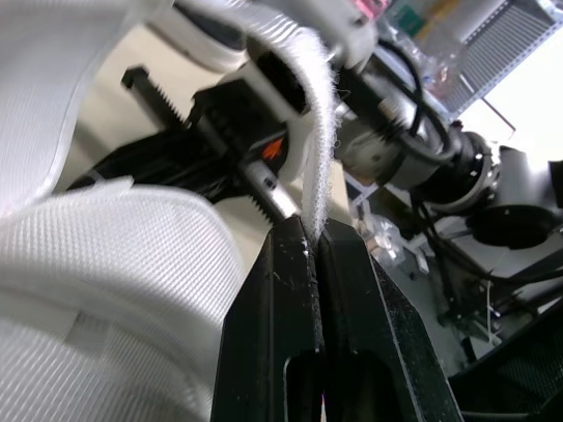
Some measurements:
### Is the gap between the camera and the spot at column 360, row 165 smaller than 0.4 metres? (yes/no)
yes

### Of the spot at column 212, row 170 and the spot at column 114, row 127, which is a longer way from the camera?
It would be the spot at column 114, row 127.

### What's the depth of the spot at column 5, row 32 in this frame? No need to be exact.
Roughly 0.08 metres from the viewpoint.

